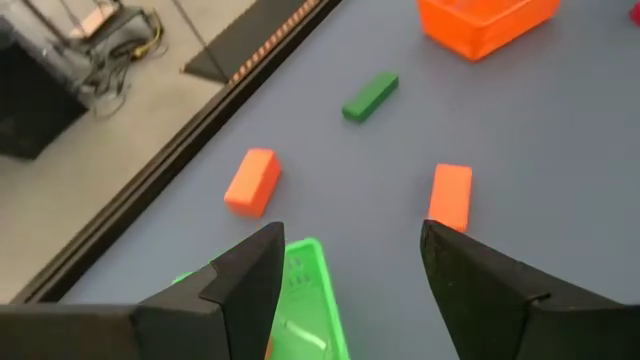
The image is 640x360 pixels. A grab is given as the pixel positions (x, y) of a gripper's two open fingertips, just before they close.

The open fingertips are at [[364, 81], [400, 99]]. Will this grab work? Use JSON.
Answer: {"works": true}

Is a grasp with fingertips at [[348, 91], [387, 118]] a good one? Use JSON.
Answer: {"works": true}

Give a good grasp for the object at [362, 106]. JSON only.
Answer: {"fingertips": [[350, 89], [395, 111]]}

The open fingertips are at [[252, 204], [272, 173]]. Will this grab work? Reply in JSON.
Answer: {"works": false, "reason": "too_narrow"}

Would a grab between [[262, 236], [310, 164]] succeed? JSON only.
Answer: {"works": false, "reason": "misses"}

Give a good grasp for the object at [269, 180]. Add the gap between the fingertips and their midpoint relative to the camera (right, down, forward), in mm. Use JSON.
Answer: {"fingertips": [[240, 223], [282, 156]], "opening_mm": 85, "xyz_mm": [-61, 5, 331]}

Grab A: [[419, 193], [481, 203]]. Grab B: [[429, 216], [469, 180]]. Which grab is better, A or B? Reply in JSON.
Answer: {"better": "A", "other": "too_narrow"}

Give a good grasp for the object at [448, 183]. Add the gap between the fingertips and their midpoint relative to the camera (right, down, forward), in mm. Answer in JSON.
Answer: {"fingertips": [[419, 193], [482, 203]], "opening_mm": 53, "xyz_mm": [112, 14, 286]}

